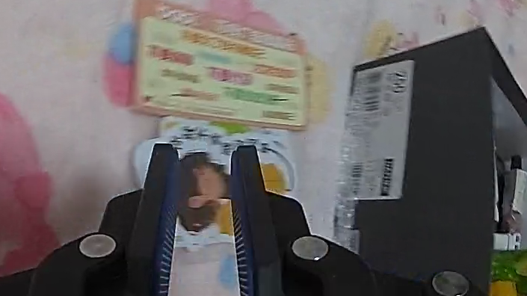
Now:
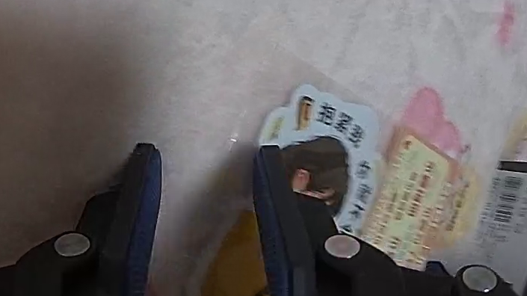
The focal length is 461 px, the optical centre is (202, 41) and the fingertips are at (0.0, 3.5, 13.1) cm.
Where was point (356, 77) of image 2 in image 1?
out of view
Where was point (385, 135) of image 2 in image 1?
[188, 18]
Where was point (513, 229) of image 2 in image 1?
[383, 113]
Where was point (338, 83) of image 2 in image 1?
out of view
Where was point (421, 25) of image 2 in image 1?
out of view
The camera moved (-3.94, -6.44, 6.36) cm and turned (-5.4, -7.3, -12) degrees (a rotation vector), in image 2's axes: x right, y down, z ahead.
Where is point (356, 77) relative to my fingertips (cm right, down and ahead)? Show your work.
In image 1: out of view, so can't triangulate
Estimated depth ≈ 14.7 cm
Right of the camera ≈ 5.2 cm
Down from the camera ≈ 1.2 cm
From the fingertips = (right, down, depth) - fingertips = (5.2, 1.2, 14.7) - (0.0, 3.5, 13.1) = (5.2, -2.3, 1.6) cm
Between the fingers? no
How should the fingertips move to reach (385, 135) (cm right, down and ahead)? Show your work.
In image 1: (188, 18)
Lens distortion: large, but it mostly cancels out here
With the camera's turn undone = (188, 18) rotated by (5.4, 7.3, 12) degrees = (256, -22)
Parallax in y = -22 - 135 = -157 px
Pixels from centre = -22 - 41 = -63 px
Depth = (focal length · move down - pixels from centre · move ahead) / parallax = (461 · (-6.44) - (-63) · 6.36) / (-157) = (-2968.84 - (-400.68)) / (-157) = -2568.16 / (-157) = 16.4 cm
Right of the camera ≈ 7.0 cm
Down from the camera ≈ 3.6 cm
From the fingertips = (right, down, depth) - fingertips = (7.0, 3.6, 16.4) - (0.0, 3.5, 13.1) = (7.0, 0.1, 3.3) cm
Between the fingers? no
